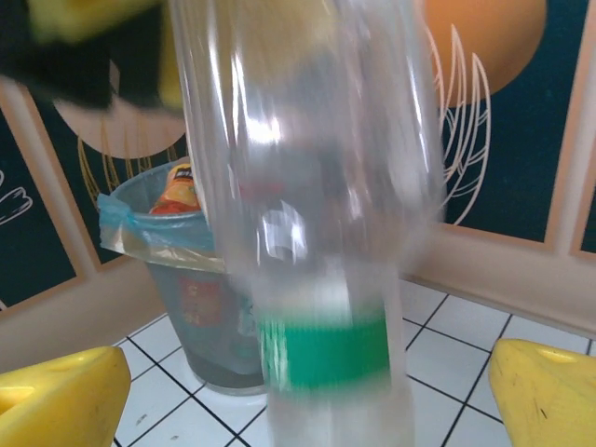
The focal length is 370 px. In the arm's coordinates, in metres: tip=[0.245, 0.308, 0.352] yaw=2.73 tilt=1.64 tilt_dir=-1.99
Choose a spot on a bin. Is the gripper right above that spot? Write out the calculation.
Bin: pixel (191, 307)
Spot straight below the gripper: below the picture
Offset right in the picture ≈ -0.155 m
Offset up in the picture ≈ 0.293 m
Picture right, in the arm's axes = (cos(yaw), sin(yaw)) = (cos(2.73), sin(2.73)) = (-0.916, 0.400)
Picture up, in the arm's axes = (-sin(yaw), cos(yaw)) = (-0.400, -0.916)
Move = offset right × picture right + offset up × picture up = -0.155 × (-0.916, 0.400) + 0.293 × (-0.400, -0.916) = (0.025, -0.330) m
Target = tip + move = (0.245, 0.308) + (0.025, -0.330) = (0.270, -0.022) m
Distance to move = √(0.025² + (-0.330)²) = 0.331 m
Lined up (within 0.02 m)? 0.331 ≥ 0.02, so no
